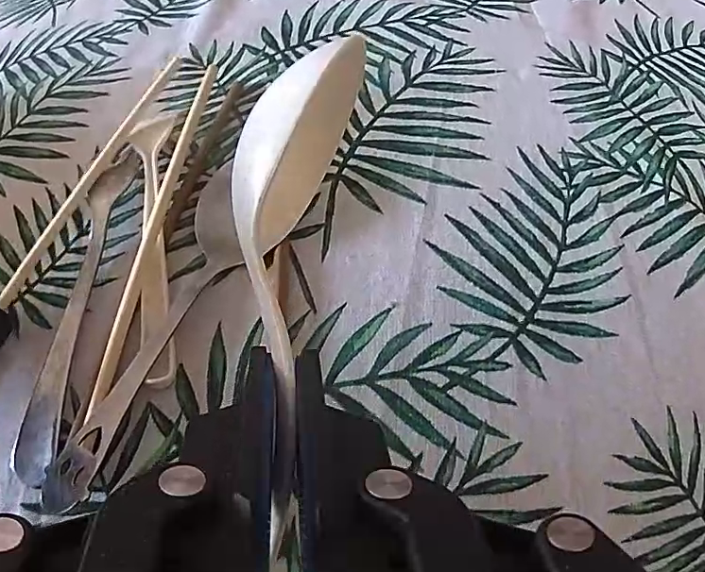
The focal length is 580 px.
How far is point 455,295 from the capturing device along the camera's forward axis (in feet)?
0.708

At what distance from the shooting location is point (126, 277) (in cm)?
22.7

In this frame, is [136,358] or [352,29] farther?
[352,29]

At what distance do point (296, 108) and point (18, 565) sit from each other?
11.5 centimetres

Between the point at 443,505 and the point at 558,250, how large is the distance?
0.558 feet

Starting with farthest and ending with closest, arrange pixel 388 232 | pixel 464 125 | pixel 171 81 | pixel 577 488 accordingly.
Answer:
pixel 171 81
pixel 464 125
pixel 388 232
pixel 577 488

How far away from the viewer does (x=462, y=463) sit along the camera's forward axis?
183 millimetres

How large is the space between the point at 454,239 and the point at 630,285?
0.246ft

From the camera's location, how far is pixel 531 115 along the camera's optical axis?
263 millimetres

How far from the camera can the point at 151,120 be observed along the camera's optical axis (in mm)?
270

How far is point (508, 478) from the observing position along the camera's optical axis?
0.588ft

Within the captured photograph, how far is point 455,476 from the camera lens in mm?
181

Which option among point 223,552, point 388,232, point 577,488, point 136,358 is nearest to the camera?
point 223,552

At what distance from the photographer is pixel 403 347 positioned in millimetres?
206

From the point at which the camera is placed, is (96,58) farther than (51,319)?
Yes

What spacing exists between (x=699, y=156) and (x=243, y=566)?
0.905ft

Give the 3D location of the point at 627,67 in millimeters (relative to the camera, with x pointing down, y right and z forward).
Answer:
(-115, 155, 280)

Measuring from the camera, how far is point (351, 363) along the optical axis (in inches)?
8.04

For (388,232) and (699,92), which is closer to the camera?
(388,232)

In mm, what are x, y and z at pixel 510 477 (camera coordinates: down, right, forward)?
(63, 53, 180)

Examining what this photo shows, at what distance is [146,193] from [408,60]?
0.501ft

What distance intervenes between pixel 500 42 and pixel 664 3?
5.66 inches

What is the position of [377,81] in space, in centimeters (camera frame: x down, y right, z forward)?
(-10.2, 1.4, 28.0)
